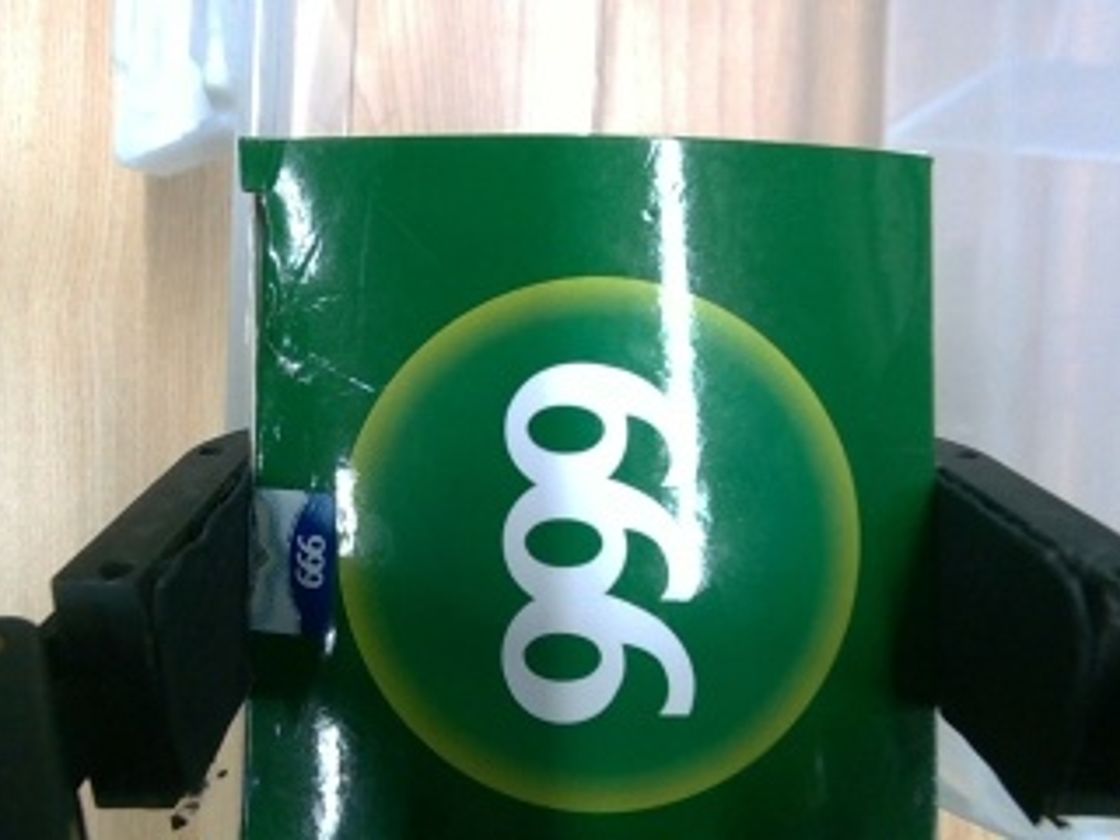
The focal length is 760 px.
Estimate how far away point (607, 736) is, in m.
0.081
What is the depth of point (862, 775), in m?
0.083
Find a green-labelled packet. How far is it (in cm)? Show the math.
Location: (593, 365)
Endpoints: (265, 490), (930, 486)
Apparent span = √((930 − 265)² + (490 − 486)²) = 665 px
True span ≈ 7.1 cm
Distance = focal length × true span ÷ apparent span = 760 × 7.1 ÷ 665 = 8.1 cm
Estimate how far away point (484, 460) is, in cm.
7.7
